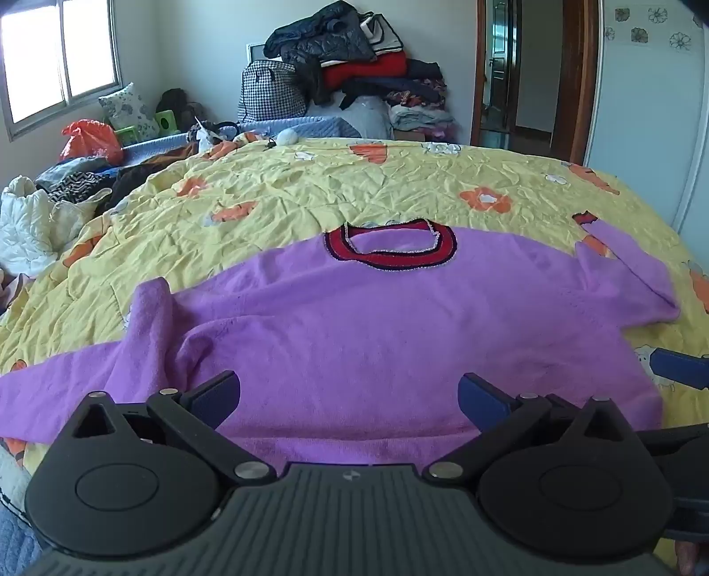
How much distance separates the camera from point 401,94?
178.7cm

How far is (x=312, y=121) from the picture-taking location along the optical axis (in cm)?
103.0

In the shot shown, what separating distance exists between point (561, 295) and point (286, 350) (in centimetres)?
30.4

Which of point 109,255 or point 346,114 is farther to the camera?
point 346,114

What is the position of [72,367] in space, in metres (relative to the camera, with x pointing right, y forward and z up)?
(-0.315, 0.267, -0.079)

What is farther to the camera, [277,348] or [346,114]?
[346,114]

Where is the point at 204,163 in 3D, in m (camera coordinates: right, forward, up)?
(-0.356, 0.701, 0.325)

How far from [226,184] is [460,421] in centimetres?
60.0

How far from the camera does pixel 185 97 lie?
7.327 ft

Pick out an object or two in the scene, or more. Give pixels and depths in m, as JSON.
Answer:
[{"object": "wrinkled yellow quilt", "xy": [354, 181], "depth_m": 0.592}, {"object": "orange bag", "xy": [90, 139], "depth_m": 1.007}, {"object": "doorway", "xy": [523, 75], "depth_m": 2.861}, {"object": "checked bag", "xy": [272, 92], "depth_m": 1.649}, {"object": "small purple sweater", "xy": [354, 319], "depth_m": 0.324}]

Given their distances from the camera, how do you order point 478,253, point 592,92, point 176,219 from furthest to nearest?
1. point 592,92
2. point 176,219
3. point 478,253

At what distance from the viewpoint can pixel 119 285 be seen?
380 millimetres

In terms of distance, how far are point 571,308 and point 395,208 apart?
307 mm

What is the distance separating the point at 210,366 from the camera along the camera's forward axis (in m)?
0.28

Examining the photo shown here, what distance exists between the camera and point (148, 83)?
197.5cm

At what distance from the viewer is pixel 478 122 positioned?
219.4 cm

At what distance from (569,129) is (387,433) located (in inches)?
105.09

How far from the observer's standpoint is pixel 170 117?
201.3 centimetres
